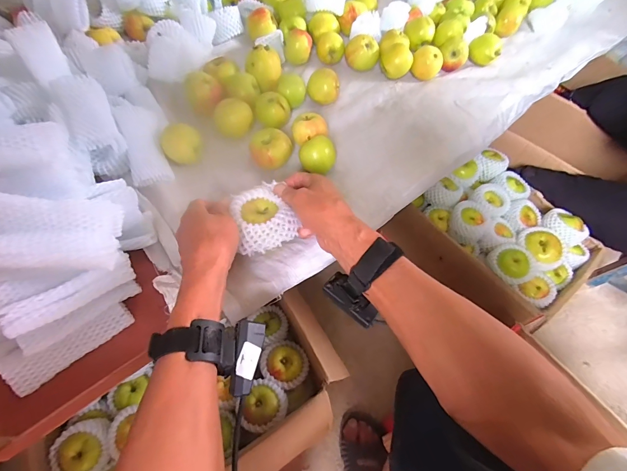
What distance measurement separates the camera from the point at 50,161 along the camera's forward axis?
37.3 centimetres

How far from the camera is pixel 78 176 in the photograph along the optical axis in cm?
40.4

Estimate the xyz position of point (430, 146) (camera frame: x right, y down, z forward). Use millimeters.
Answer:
(201, -154, 579)

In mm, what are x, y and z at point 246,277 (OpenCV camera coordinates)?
(-86, 54, 428)

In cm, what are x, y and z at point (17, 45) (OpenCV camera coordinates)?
(-41.6, -26.6, 47.3)

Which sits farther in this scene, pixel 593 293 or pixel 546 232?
pixel 593 293

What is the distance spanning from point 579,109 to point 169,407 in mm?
1192

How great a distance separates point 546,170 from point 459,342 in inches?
30.92

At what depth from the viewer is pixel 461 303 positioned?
0.317m

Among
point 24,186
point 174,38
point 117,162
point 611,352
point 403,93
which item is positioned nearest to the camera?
point 24,186

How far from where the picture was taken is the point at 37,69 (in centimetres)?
48.9

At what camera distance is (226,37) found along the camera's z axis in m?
0.706

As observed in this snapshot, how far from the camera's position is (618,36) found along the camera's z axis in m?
0.823

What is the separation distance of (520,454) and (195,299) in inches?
11.60

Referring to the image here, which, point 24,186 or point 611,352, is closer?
point 24,186

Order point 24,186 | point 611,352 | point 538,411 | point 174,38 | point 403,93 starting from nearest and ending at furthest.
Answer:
point 538,411 < point 24,186 < point 174,38 < point 403,93 < point 611,352

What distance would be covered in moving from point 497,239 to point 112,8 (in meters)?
0.901

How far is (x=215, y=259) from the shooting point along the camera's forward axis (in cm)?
33.8

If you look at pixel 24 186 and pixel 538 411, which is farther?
pixel 24 186

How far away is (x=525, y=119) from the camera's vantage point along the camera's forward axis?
107.0 cm

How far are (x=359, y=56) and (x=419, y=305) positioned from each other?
55.8cm

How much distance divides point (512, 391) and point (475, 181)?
2.032 ft

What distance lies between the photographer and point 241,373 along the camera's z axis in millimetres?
319
